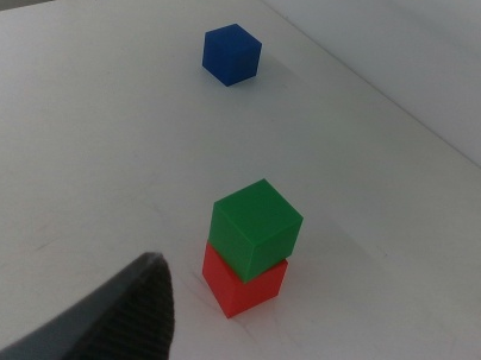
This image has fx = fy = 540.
To line up with the green cube at pixel 255,218, the gripper must shift left.
In camera coordinates, the green cube at pixel 255,218 has a depth of 16.3 in.
